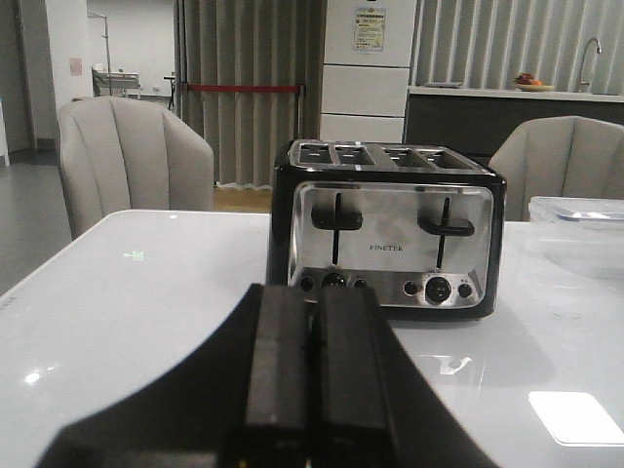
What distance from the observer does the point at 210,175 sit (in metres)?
1.65

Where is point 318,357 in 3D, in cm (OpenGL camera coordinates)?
(0.1, -2.6, -8.7)

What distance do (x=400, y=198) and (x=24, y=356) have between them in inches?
15.62

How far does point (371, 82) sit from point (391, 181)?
299.4 cm

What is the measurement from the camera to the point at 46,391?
40.9 cm

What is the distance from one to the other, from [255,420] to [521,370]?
0.47 m

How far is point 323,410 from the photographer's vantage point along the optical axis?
7.2 cm

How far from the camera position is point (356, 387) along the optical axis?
0.254 feet

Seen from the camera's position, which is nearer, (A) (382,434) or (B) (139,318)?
(A) (382,434)

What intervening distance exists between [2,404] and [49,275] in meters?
0.27

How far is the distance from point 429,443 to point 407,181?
1.454ft

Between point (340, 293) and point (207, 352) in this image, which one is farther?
point (340, 293)

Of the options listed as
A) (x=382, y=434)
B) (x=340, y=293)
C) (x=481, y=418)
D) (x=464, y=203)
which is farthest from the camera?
(x=464, y=203)

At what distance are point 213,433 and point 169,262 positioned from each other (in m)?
0.66

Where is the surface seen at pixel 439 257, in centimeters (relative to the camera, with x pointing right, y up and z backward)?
(13.8, -5.0, -52.2)

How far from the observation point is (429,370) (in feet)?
1.52

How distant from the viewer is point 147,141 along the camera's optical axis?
1.56 meters

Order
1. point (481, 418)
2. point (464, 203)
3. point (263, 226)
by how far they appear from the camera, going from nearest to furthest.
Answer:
1. point (481, 418)
2. point (464, 203)
3. point (263, 226)

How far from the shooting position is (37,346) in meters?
0.47

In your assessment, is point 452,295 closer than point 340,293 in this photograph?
No

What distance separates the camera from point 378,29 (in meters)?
3.24

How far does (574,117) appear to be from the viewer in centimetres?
170.1

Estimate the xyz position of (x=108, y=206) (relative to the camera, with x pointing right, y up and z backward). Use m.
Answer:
(-0.626, 0.019, -1.473)
